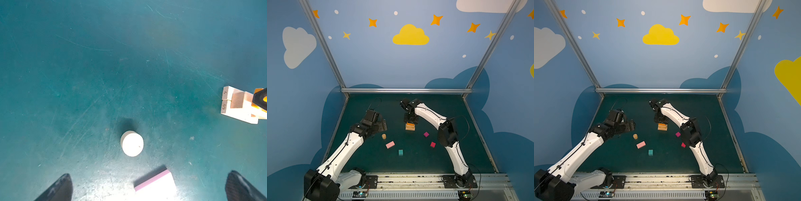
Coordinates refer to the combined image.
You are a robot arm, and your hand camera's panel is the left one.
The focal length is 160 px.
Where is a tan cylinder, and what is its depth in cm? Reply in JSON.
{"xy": [132, 144], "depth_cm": 22.4}
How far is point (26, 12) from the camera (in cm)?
23.2
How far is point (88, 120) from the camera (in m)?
0.238
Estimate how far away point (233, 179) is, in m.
0.084
